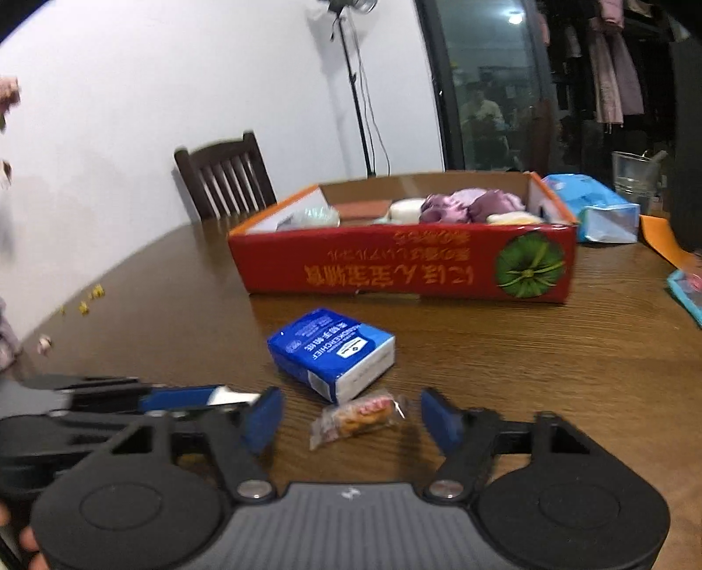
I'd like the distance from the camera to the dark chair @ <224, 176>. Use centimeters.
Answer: 96.1 centimeters
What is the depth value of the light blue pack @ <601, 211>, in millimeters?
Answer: 282 millimeters
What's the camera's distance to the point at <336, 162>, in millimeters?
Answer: 1751 millimeters
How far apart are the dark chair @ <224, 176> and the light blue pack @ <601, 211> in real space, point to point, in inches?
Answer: 41.2 inches
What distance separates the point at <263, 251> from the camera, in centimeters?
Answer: 30.3 centimeters
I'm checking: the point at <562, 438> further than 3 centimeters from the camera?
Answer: Yep
